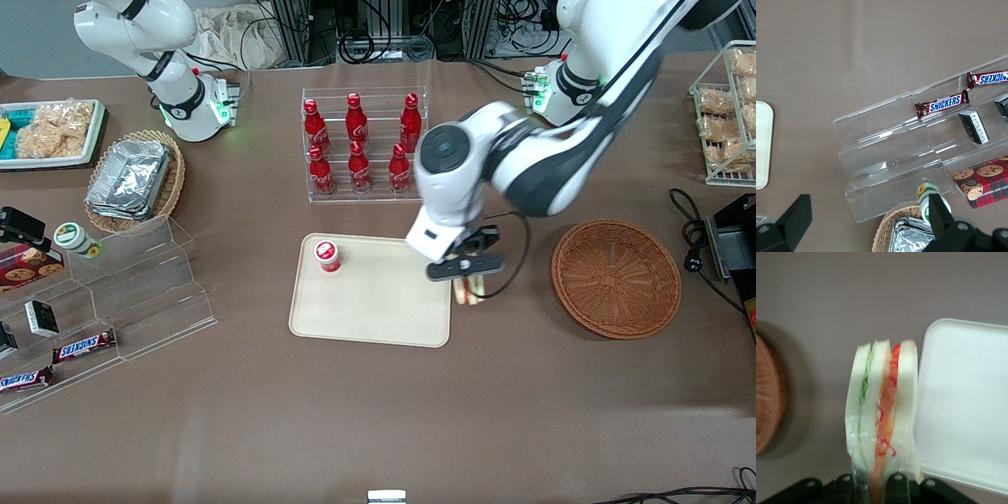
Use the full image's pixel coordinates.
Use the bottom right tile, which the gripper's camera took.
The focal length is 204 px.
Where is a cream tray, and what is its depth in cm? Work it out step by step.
Position in the image: (997, 410)
Edges: (990, 491), (1004, 326)
Size in the image = √((1004 - 990)² + (491 - 326)²) = 166 px
True size ≈ 27.5 cm
Distance from the camera = focal length · true size / size in the image = 204 · 27.5 / 166 = 33.8 cm
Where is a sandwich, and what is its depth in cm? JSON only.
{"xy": [882, 419], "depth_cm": 14.0}
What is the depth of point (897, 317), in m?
0.354
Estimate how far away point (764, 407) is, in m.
0.402
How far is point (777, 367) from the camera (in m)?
0.368
